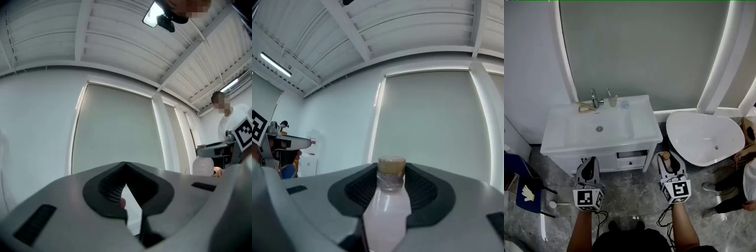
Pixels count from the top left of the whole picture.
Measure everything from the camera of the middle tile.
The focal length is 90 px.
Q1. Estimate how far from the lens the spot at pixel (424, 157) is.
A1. Approximately 861 mm.

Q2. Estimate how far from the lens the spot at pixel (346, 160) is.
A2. Approximately 1172 mm.

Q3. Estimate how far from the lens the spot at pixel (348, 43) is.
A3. Approximately 1177 mm.

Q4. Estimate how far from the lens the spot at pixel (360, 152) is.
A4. Approximately 1101 mm.

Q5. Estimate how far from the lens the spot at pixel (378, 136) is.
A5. Approximately 1205 mm.

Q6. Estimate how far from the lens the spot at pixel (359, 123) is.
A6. Approximately 1244 mm.

